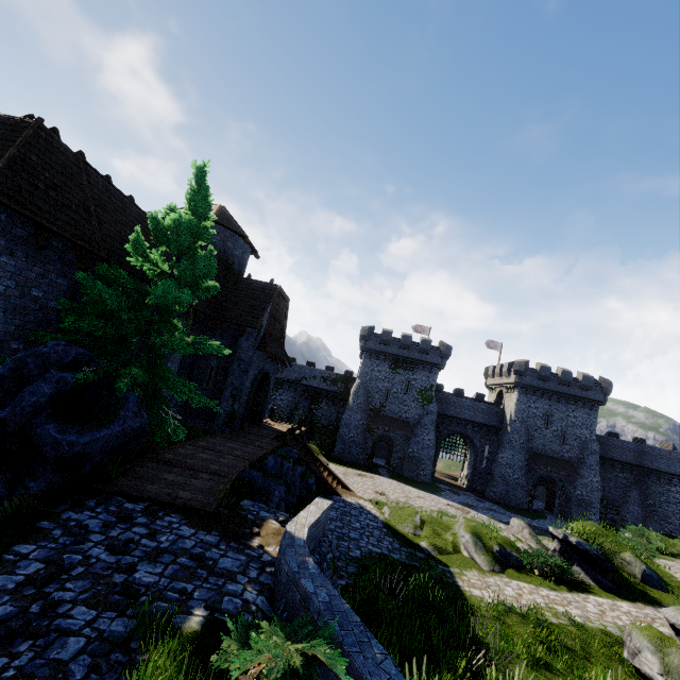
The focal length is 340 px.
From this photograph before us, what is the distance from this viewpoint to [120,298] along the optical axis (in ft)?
28.7

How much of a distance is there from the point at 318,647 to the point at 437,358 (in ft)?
138

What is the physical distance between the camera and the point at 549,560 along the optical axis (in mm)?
13922

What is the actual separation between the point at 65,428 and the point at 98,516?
6.26 feet

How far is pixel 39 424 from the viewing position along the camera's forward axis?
6.66m

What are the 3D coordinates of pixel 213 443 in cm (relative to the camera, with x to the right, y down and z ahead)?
(-564, 460, 1510)

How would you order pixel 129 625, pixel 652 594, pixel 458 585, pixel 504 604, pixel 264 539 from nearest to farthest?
pixel 129 625, pixel 264 539, pixel 504 604, pixel 458 585, pixel 652 594

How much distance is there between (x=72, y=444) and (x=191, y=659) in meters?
4.92

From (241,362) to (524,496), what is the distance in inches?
1512

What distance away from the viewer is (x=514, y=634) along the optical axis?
32.2ft

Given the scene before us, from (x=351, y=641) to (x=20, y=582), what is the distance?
4804 mm

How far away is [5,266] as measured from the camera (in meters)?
8.47

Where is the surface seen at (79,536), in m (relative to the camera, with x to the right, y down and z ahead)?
(-4.72, 3.55, 6.15)

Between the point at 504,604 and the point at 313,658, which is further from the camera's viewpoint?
the point at 504,604

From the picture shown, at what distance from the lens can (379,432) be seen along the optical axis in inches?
1679

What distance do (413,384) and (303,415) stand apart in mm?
15163

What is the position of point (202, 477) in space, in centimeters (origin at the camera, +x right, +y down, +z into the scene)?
(-423, 423, 1046)

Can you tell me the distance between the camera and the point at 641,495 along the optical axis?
132ft

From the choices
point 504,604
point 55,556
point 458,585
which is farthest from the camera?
point 458,585

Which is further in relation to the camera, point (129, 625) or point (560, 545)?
point (560, 545)

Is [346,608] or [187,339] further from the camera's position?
[187,339]

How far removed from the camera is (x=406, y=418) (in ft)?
141

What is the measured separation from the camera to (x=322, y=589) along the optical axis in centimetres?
518
